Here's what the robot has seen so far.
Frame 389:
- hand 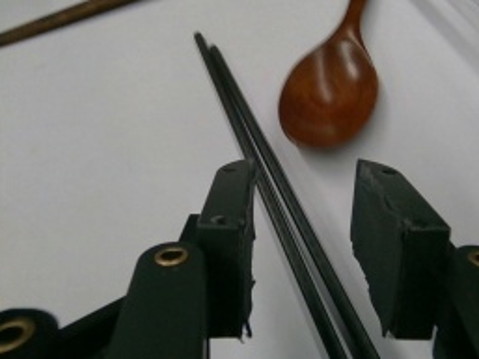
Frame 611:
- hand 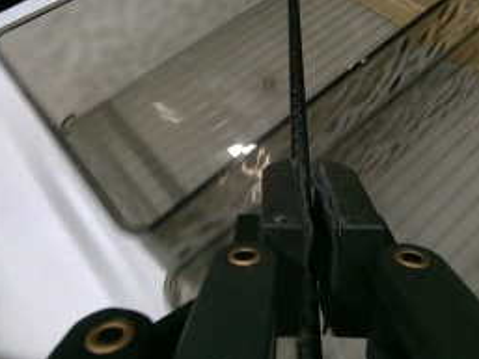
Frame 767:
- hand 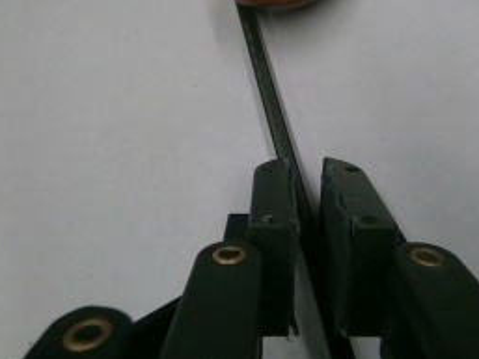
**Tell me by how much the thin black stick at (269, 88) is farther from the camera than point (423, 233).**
2.1 cm

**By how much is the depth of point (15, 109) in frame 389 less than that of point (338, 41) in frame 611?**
7.9 cm

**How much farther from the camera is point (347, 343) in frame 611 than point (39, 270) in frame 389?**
2.5 cm

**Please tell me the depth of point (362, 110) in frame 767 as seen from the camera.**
11.9 cm

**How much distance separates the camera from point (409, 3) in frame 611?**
28.9 cm

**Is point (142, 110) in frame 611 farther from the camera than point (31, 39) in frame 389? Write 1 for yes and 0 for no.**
1

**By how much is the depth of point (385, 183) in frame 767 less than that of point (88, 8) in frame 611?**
13.3 cm

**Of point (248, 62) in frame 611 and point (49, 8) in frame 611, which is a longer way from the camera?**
Point (248, 62) in frame 611

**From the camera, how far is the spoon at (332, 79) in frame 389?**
17.4 cm

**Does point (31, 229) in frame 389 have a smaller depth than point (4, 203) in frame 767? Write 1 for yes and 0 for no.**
0

